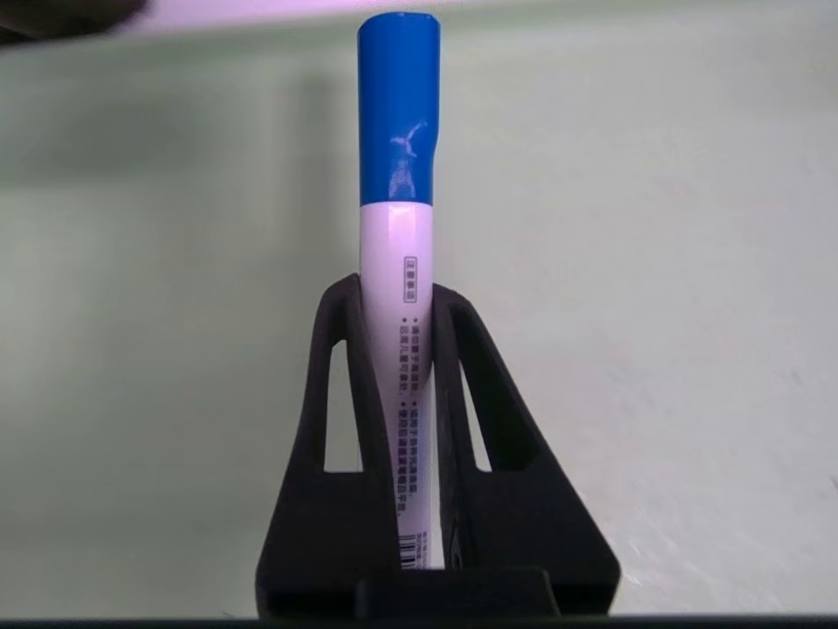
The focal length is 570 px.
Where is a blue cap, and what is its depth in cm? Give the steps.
Position in the image: (400, 36)
Edges: (359, 108), (438, 108)
Span in the image = 438 - 359 = 79 px
Real span ≈ 1.9 cm
Distance from the camera = focal length · real span / span in the image = 570 · 1.9 / 79 = 13.7 cm
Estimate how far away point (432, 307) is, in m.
0.141
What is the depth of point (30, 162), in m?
0.184
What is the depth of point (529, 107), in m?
0.175
